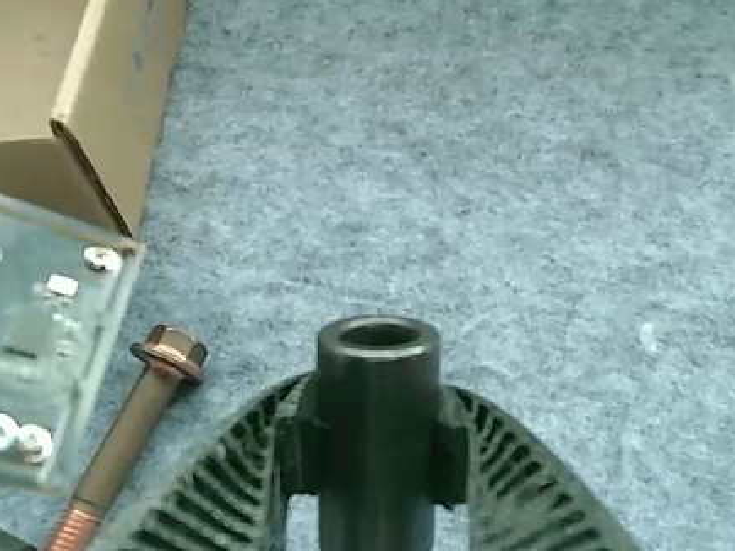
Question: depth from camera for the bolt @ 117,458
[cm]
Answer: 19.1

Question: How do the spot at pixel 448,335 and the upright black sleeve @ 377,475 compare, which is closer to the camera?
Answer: upright black sleeve @ 377,475

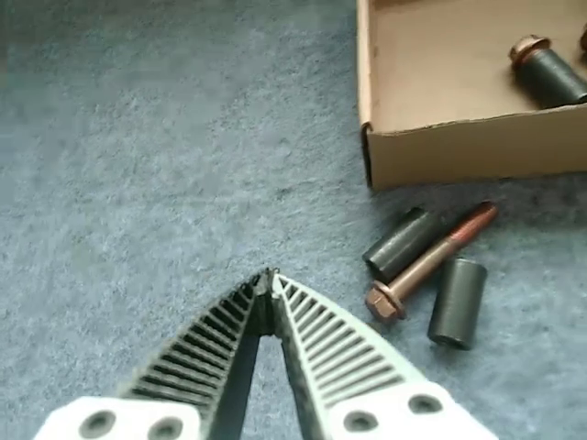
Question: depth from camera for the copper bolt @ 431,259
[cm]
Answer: 18.3

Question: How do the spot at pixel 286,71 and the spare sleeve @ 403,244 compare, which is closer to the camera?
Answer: spare sleeve @ 403,244

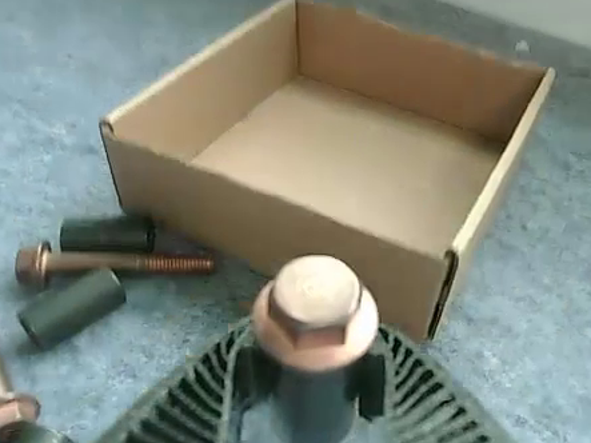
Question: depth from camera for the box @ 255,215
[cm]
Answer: 23.6

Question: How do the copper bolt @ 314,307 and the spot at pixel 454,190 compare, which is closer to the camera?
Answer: copper bolt @ 314,307

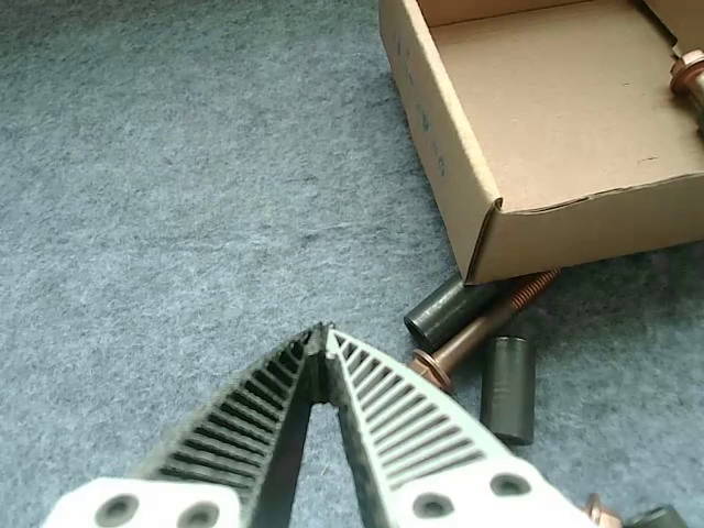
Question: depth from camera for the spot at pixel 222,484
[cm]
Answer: 8.0

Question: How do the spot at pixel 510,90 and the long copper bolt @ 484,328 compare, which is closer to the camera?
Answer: long copper bolt @ 484,328

